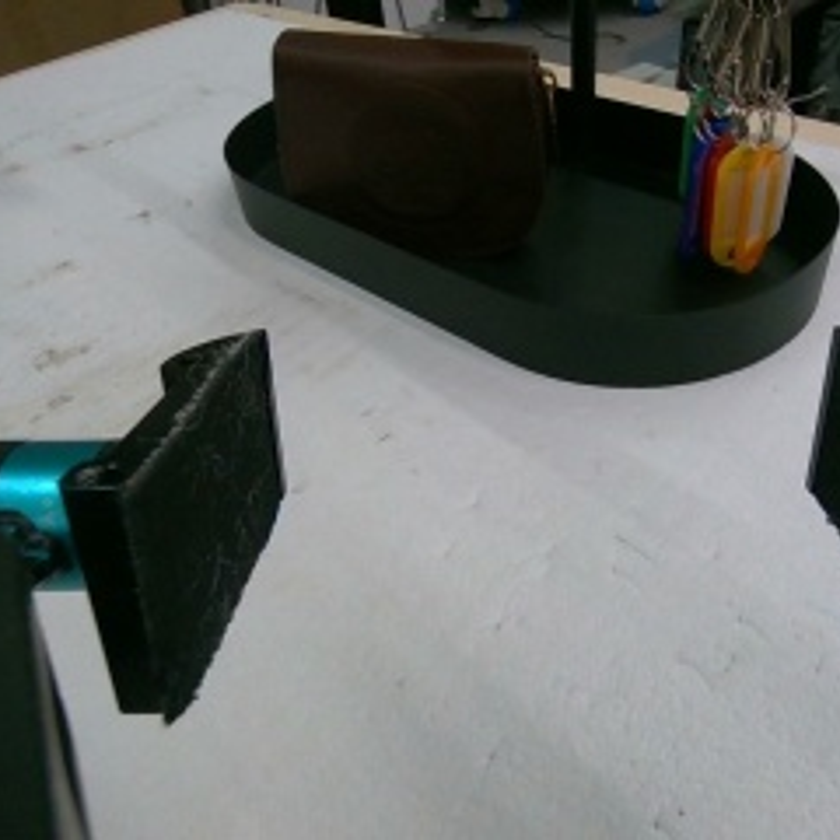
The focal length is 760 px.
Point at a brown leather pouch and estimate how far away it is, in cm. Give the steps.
Location: (411, 113)
Edges: (279, 137), (548, 154)
Size in the image = √((548 − 279)² + (154 − 137)²) = 270 px
Physical size ≈ 11.0 cm
Distance from the camera = focal length × physical size / size in the image = 760 × 11.0 / 270 = 31.0 cm
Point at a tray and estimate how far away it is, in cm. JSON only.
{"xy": [575, 320], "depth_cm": 24.4}
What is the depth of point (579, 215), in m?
0.346
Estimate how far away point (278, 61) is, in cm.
29.2
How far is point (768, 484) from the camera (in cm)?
22.3
